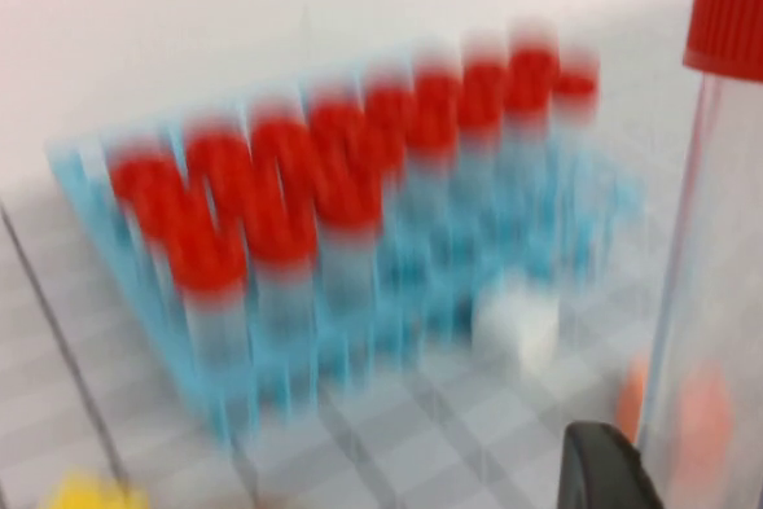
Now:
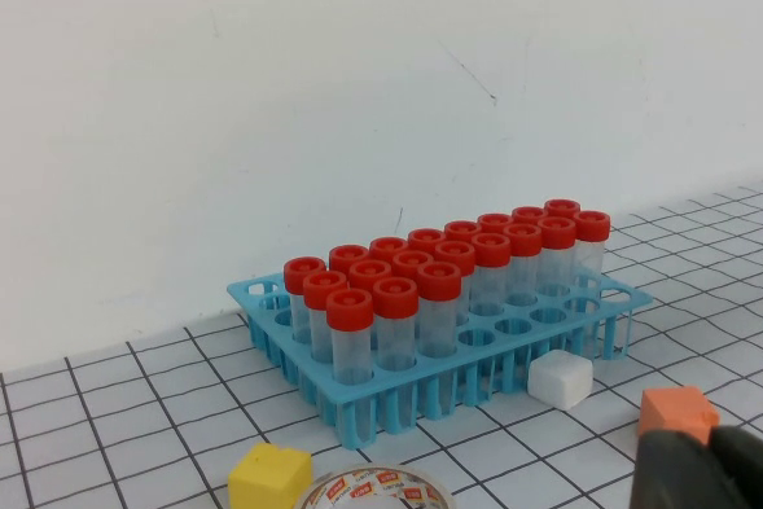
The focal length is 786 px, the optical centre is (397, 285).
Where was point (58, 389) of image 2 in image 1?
out of view
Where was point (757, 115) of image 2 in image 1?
out of view
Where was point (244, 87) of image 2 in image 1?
out of view
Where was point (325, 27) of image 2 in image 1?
out of view
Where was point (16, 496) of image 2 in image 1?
out of view
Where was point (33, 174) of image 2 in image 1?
out of view
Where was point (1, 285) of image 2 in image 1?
out of view
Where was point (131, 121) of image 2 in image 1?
out of view
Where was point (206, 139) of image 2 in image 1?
out of view
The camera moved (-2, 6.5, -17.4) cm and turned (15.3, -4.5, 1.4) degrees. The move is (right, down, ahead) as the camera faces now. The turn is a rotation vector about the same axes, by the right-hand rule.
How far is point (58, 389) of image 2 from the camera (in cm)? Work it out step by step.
Same point in image 1: out of view, so can't triangulate
Depth ≈ 61.5 cm
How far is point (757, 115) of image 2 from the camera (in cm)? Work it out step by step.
Same point in image 1: out of view, so can't triangulate
Depth ≈ 108.0 cm
